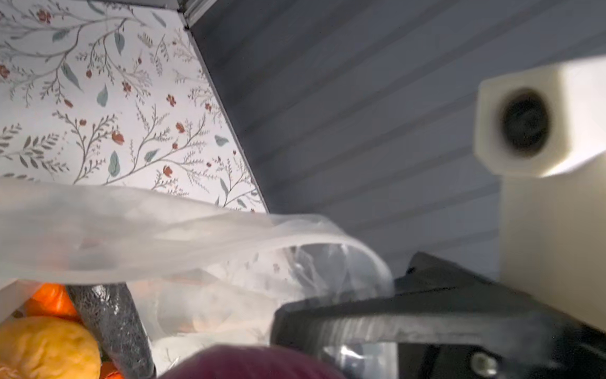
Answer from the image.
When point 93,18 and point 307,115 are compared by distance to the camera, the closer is point 93,18.
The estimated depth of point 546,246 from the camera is 14.4cm.
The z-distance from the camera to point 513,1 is 46.5cm.
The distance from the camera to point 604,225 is 12.6cm.
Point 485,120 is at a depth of 14.9cm.
